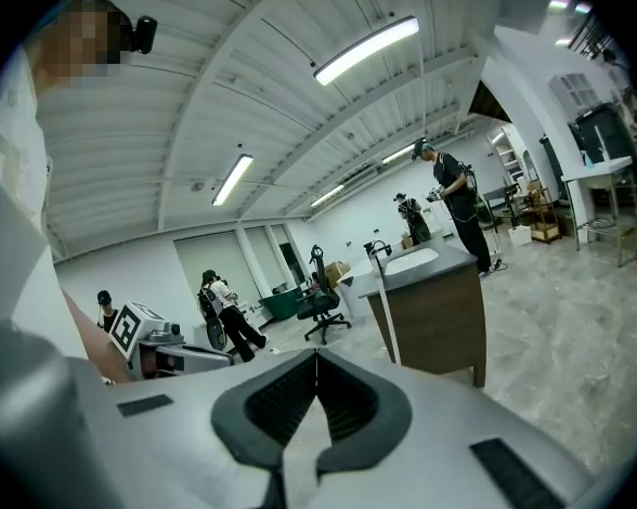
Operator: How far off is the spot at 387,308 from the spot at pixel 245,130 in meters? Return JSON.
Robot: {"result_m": 2.54}
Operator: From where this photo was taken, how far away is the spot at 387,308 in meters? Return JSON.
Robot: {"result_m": 0.57}
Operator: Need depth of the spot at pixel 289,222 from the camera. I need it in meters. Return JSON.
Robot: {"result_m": 5.13}
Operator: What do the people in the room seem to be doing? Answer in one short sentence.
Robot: They seem to be working with handheld devices while wearing gear on their heads and backs.
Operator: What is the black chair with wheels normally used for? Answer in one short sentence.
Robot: It is used for sitting, usually at a desk.
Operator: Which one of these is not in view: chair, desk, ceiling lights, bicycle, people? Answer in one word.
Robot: Bicycle
